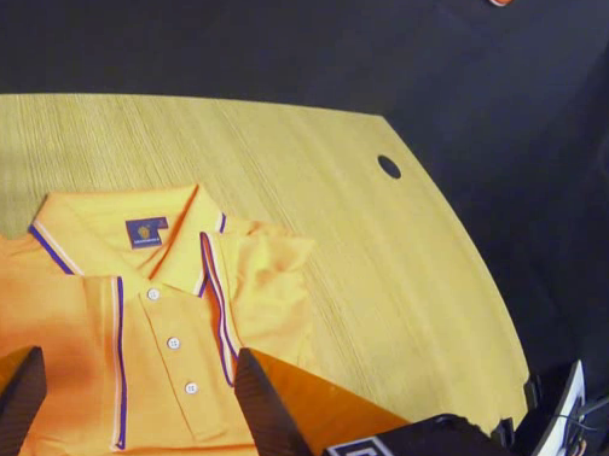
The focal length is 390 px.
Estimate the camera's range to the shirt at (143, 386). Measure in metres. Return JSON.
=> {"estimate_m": 0.262}
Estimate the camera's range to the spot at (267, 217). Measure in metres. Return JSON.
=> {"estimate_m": 0.442}
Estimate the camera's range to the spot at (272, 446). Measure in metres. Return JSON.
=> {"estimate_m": 0.107}
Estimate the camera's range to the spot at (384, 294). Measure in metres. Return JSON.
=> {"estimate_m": 0.489}
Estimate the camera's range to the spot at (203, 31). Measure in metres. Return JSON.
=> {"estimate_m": 0.379}
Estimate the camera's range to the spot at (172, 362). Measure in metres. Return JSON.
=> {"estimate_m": 0.287}
